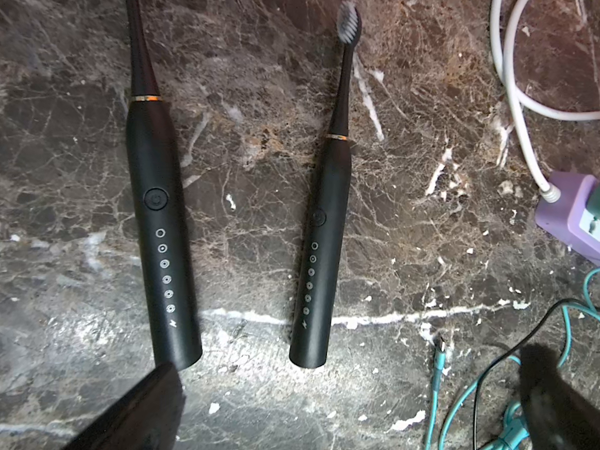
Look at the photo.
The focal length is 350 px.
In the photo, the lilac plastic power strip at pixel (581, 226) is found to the right of the gripper.
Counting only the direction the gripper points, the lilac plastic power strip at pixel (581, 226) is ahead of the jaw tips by 0.179 metres.
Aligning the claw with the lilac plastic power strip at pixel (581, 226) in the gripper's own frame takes 0.192 metres to the right and 0.070 metres down.
